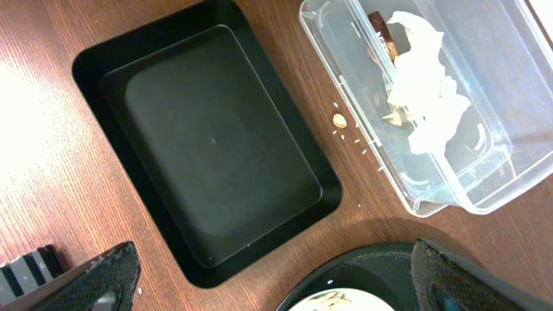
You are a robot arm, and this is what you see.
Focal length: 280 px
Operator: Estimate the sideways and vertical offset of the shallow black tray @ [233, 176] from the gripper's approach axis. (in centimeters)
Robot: Left 5.1 centimeters and down 9.5 centimeters
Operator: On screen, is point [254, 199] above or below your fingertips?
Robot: Above
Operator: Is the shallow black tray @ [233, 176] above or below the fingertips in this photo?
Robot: Above
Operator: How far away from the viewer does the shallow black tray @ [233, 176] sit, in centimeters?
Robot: 33.0 centimeters
